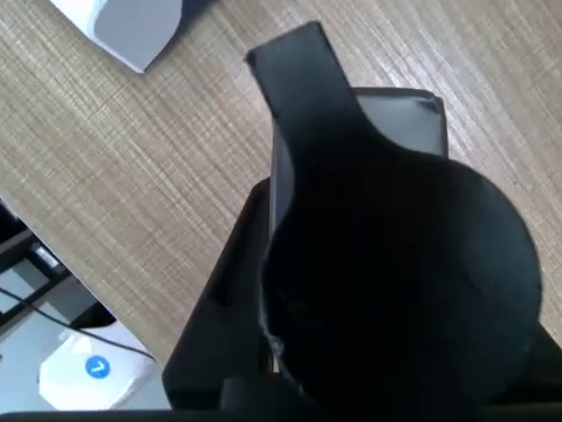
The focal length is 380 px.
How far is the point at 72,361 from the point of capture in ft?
2.366

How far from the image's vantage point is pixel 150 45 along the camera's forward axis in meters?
0.149

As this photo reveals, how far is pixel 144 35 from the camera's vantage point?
14.8 centimetres

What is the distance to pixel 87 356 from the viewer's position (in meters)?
0.717
